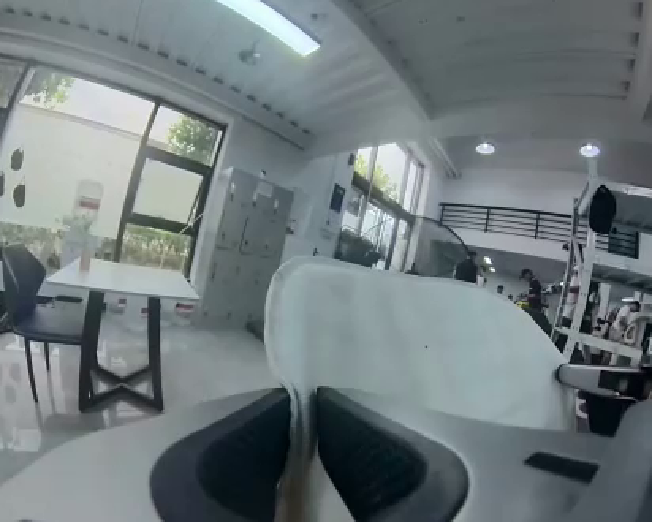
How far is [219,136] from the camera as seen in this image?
3.078 metres

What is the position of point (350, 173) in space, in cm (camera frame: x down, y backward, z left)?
(-179.8, -478.4, -51.5)

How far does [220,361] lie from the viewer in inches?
79.24

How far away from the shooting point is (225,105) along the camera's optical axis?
2688mm

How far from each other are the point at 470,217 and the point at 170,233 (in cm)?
889.0

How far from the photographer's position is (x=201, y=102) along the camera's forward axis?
2.556 metres

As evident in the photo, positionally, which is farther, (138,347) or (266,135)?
(266,135)

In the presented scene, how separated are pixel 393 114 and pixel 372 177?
3.102 m

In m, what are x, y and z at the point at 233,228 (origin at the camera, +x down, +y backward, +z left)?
(-0.394, -2.716, 1.096)

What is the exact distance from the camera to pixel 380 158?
5950 millimetres

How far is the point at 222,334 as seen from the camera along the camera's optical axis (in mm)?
2620

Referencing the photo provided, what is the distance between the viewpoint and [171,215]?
2866 millimetres

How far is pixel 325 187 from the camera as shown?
4349 mm

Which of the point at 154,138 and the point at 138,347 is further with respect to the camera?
the point at 154,138

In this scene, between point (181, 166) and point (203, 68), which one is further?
point (181, 166)

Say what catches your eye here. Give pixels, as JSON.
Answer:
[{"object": "cushion", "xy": [431, 339]}]

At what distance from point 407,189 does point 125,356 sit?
7.727 meters

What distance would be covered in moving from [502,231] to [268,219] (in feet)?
25.823
